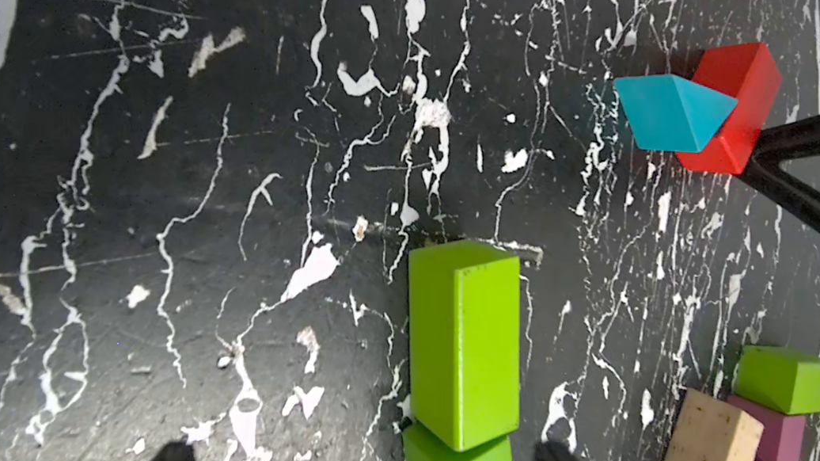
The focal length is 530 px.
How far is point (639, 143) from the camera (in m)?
0.261
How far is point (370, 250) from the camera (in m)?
0.190
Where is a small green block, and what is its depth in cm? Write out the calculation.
Pixel: (787, 381)
Endpoints: (778, 411), (795, 350)
Span in the image = √((795 - 778)² + (411 - 350)²) = 63 px
Actual span ≈ 3.4 cm
Distance = focal length · actual span / span in the image = 530 · 3.4 / 63 = 28.6 cm
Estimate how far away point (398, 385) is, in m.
0.201
